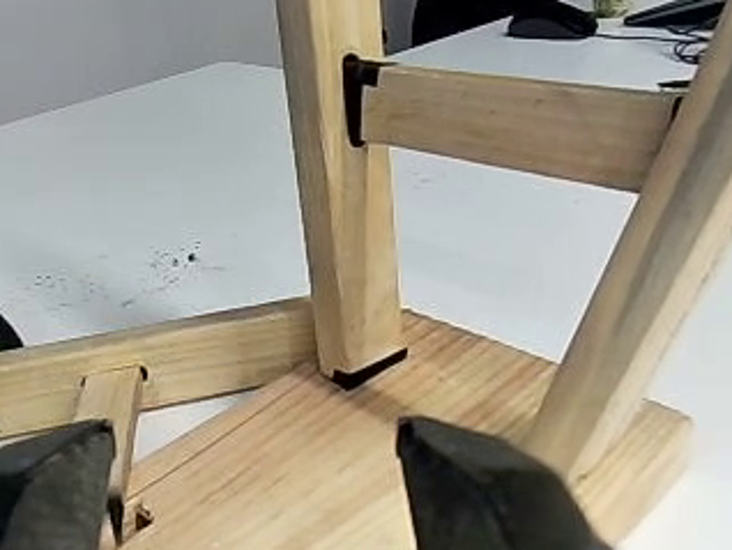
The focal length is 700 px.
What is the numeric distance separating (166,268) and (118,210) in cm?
11.7

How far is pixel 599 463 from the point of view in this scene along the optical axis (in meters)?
0.235

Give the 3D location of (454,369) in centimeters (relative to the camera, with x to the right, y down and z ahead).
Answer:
(3.6, 3.9, 28.7)

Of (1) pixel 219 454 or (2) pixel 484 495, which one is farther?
(1) pixel 219 454

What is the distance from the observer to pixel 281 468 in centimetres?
24.0

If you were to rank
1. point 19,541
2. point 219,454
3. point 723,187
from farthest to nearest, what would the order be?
point 219,454 → point 723,187 → point 19,541

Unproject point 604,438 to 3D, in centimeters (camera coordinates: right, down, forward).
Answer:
(7.3, 5.1, 22.0)

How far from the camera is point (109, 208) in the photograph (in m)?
0.531

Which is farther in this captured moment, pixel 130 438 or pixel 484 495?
pixel 130 438

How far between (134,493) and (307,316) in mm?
111

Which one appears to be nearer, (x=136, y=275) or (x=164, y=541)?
(x=164, y=541)

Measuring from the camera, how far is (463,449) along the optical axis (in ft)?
0.280

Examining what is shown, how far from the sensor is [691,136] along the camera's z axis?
18.1 cm

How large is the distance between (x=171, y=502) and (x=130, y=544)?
0.068 feet

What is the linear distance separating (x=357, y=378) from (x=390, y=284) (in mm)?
39

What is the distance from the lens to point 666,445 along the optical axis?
9.69 inches

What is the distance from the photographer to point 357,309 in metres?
0.273

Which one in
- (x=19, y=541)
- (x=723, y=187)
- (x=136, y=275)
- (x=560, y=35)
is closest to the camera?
(x=19, y=541)

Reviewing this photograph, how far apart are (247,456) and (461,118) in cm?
13.4

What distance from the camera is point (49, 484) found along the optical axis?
0.072 meters

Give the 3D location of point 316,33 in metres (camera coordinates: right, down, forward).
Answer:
(-0.017, -0.075, 0.238)

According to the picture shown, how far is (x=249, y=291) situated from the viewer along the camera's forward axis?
1.312ft

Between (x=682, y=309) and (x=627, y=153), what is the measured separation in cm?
4.5
